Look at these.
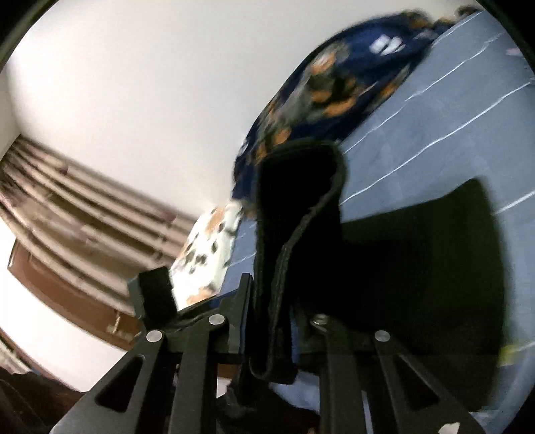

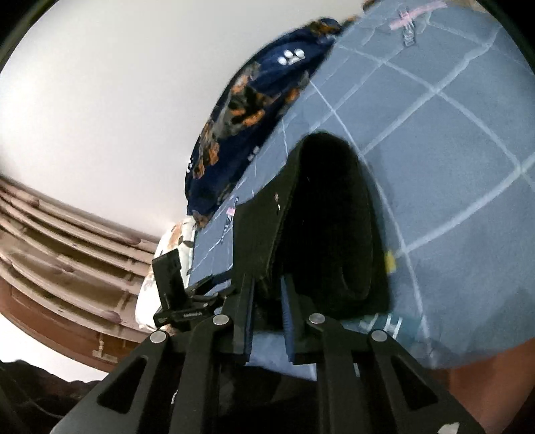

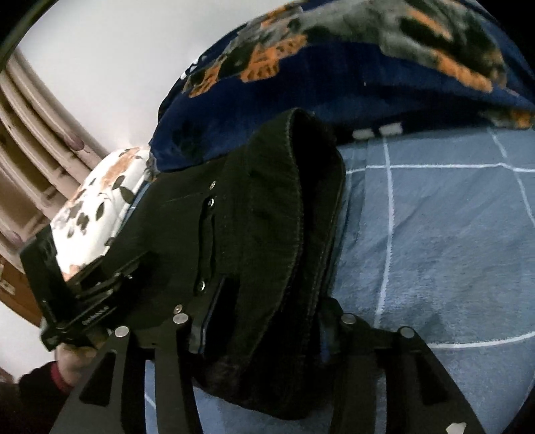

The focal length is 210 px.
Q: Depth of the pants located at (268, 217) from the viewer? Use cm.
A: 10.0 centimeters
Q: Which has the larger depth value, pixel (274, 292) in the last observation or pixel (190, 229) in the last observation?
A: pixel (190, 229) in the last observation
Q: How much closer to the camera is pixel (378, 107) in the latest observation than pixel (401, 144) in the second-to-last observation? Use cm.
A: 3.6 centimeters
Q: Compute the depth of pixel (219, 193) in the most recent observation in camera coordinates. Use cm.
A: 15.2 centimeters
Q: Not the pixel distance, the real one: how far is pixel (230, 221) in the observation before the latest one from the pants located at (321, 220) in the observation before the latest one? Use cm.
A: 38.6 centimeters
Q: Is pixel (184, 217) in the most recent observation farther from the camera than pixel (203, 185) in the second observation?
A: no
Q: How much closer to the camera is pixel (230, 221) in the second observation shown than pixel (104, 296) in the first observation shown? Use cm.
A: 31.9 centimeters
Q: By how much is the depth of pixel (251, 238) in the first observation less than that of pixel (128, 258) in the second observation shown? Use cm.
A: 42.2 centimeters
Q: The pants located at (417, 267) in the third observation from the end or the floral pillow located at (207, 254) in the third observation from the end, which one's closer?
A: the pants
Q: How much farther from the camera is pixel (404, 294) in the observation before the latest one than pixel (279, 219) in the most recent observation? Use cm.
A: 3.2 centimeters
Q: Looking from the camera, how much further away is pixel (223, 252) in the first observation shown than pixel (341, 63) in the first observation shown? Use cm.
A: 55.9 centimeters
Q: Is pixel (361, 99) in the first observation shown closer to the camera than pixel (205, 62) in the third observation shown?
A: no
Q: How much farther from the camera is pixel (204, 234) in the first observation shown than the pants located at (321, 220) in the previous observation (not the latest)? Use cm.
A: 77.7 centimeters
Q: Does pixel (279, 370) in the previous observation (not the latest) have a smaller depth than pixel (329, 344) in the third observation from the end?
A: no
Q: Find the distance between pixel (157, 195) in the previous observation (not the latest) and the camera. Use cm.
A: 97.0 centimeters
